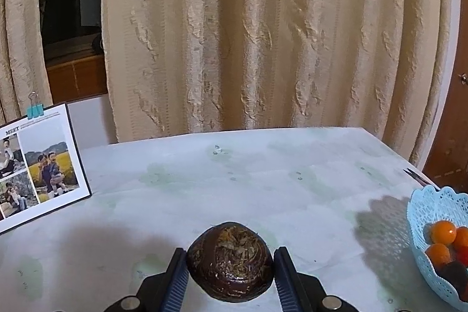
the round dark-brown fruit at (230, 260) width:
3.8 cm.
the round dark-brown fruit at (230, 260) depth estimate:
10.5 cm.
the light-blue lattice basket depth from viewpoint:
27.9 cm.
